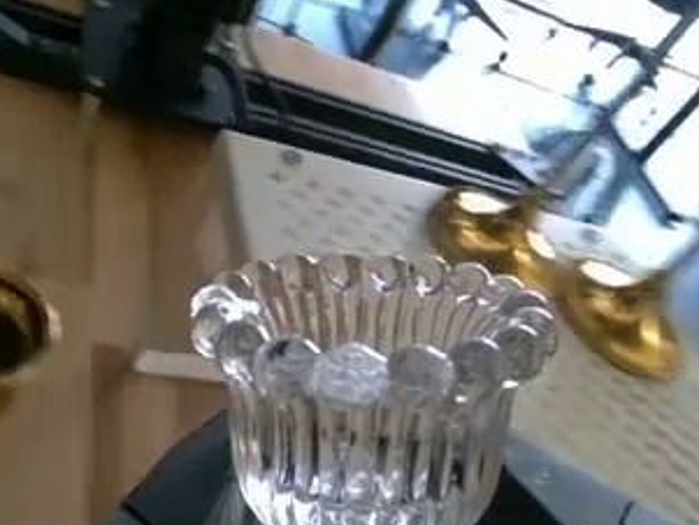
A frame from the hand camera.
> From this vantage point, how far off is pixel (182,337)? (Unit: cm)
Measured from the camera, pixel (182,337) is 42.4 centimeters away.
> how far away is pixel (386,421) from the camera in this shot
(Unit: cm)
In this image, the depth of pixel (386,421) is roughly 7.3 centimeters.
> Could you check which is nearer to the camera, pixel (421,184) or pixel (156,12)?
Between pixel (421,184) and pixel (156,12), the one more in the foreground is pixel (421,184).
